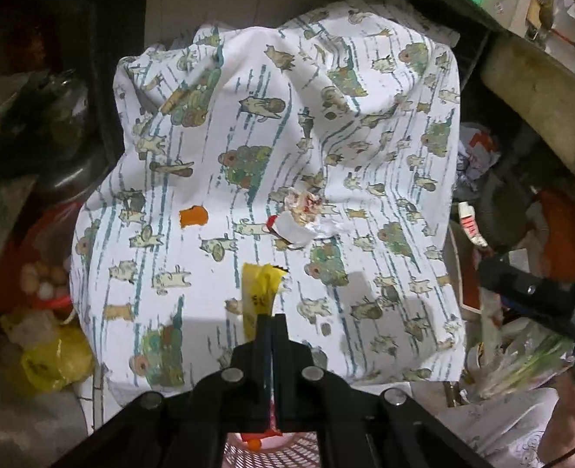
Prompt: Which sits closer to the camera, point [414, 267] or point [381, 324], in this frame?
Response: Point [381, 324].

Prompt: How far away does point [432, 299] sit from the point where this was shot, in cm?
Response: About 38.8 centimetres.

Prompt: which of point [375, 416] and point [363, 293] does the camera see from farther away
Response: The more distant is point [363, 293].

